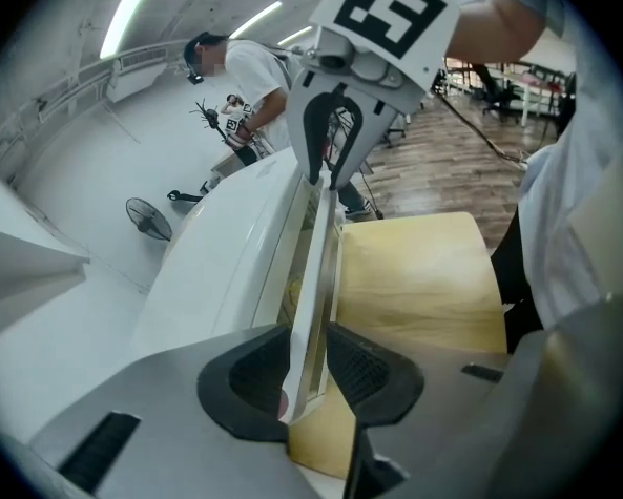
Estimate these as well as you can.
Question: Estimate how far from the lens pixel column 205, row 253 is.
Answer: 0.169 metres

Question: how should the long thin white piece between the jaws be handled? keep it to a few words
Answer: grip gently, don't bend it

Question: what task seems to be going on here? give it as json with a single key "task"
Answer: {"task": "using hand-held grippers to handle a long white strip or panel at the edge of a white appliance-like object"}

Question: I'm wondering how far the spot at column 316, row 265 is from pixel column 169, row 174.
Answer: 3.240 metres

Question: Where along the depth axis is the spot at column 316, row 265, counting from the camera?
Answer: 0.125 metres

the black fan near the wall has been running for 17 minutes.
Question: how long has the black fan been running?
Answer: the black fan has been running for 17 minutes.

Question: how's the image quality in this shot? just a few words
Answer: wide fisheye view, dark corners, slightly soft

